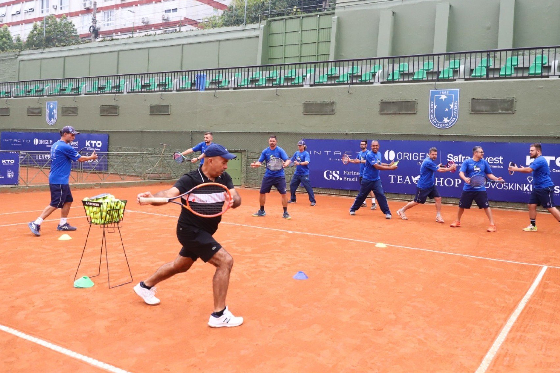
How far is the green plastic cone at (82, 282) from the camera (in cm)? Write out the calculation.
Endpoints: (73, 283), (94, 283)
Physical span ≈ 25.5 cm
Span in pixels = 94 − 73 = 21 px
Focal length ≈ 470 px
Depth = focal length × physical span / span in pixels = 470 × 25.5 / 21 = 570.7 cm
